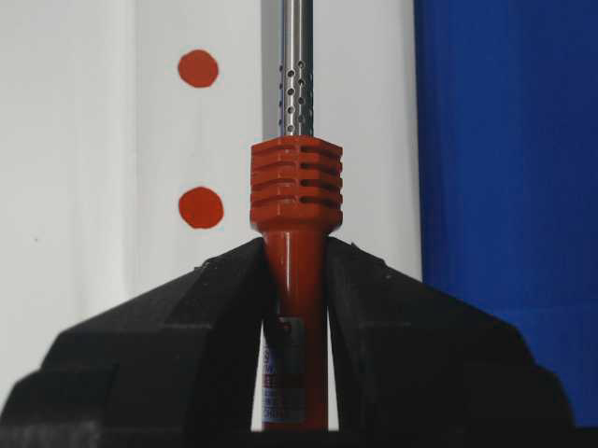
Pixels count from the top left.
For the soldering iron near 295,186 versus point 476,196, the deeper object is point 476,196.
The range offset of point 477,226 beyond point 69,130 is 2 in.
Of point 532,135 and point 93,399, the shallower in depth is point 93,399.
Point 467,391 appears at a camera distance of 3 in.
Seen from the camera, point 249,273 lies at a depth of 5 in.
